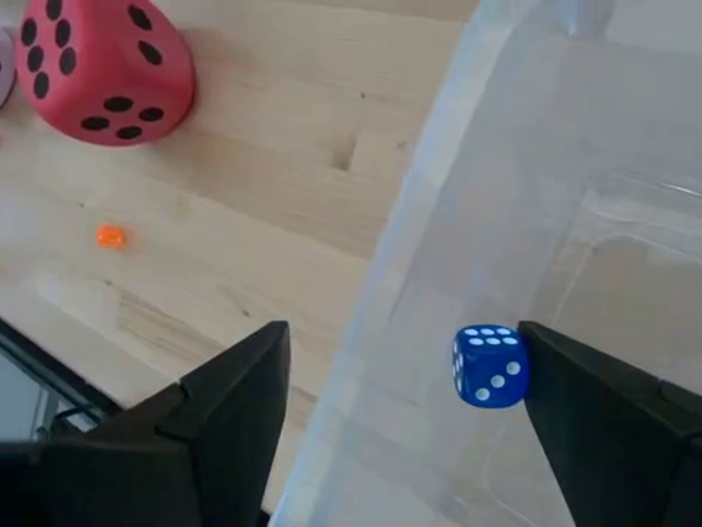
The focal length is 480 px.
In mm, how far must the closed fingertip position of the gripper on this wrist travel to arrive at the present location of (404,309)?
164

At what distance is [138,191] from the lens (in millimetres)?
378

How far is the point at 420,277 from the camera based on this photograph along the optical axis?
267 millimetres

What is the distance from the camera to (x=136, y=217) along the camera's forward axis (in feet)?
1.243

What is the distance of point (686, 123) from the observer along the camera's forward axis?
0.206 m

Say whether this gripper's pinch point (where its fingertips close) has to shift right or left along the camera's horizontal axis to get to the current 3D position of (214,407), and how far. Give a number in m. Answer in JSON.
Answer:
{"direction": "left", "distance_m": 0.033}

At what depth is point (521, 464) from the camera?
242mm

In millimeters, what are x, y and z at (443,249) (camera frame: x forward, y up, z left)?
(260, 8, -51)

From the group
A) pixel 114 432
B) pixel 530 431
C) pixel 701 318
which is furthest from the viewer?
pixel 530 431

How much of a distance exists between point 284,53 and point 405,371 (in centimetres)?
21.5

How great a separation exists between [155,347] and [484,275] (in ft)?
0.851

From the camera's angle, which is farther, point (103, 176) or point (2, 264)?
point (2, 264)

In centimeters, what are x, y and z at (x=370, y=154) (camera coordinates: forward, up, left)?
(28.1, 6.4, -1.2)

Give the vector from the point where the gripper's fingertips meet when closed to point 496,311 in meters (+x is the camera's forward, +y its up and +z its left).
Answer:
(0.138, -0.007, -0.063)

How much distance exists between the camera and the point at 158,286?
0.368 meters

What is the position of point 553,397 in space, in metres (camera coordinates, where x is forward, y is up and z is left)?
(0.090, -0.026, -0.039)

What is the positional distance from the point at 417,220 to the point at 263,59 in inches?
6.11

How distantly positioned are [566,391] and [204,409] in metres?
0.062

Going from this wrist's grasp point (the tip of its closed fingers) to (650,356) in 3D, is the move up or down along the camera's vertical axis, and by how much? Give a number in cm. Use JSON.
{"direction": "down", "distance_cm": 2.5}

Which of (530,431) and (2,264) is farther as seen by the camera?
(2,264)

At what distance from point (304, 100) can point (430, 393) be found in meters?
0.194

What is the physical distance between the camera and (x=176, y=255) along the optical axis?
0.359 metres

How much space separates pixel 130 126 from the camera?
1.089 feet

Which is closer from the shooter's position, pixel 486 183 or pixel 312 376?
pixel 486 183

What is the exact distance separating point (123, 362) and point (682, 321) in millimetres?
383

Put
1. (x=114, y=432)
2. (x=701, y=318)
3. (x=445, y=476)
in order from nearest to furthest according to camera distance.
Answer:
(x=114, y=432), (x=701, y=318), (x=445, y=476)

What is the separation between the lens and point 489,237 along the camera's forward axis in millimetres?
249
